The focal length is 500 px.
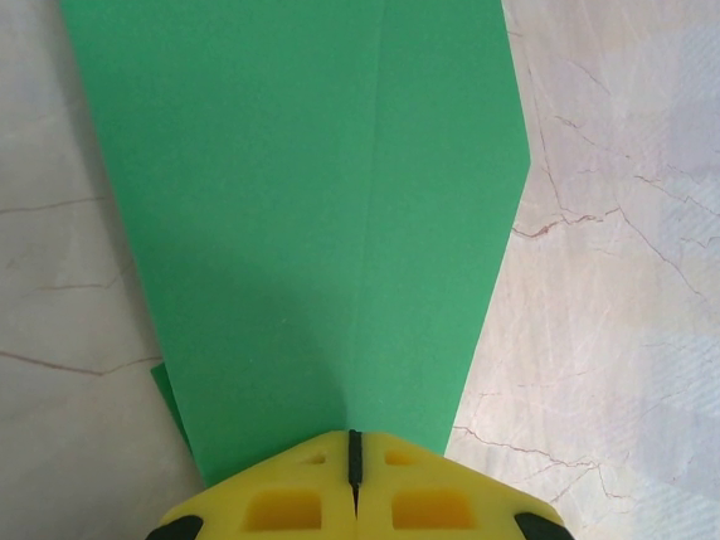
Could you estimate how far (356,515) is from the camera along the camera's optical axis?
62 mm

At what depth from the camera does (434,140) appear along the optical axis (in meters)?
0.102

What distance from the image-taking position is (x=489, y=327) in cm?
12.2

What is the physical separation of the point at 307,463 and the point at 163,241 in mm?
40

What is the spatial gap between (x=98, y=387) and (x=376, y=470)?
0.136 feet

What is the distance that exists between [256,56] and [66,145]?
30 millimetres

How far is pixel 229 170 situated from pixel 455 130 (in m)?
0.053

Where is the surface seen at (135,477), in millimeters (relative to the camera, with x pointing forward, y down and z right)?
(71, 30, -33)

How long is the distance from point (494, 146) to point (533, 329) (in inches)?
2.02

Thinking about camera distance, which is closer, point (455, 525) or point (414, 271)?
point (455, 525)

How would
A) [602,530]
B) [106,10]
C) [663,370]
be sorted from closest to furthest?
[106,10], [602,530], [663,370]

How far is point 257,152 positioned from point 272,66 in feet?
0.046

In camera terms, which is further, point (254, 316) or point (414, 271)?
point (414, 271)

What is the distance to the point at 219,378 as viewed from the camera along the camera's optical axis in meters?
0.076

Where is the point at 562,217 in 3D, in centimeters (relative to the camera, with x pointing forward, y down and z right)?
(14.0, -1.5, 5.7)

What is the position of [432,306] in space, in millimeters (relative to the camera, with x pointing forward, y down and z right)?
(105, 8, 15)

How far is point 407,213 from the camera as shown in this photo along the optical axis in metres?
0.098

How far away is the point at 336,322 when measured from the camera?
89 millimetres

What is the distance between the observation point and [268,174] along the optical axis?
7.9cm

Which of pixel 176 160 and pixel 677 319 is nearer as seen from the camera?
pixel 176 160

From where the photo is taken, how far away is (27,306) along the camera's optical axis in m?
0.061

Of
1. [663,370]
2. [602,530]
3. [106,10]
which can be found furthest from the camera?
[663,370]

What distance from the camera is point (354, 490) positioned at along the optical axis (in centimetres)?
6.8
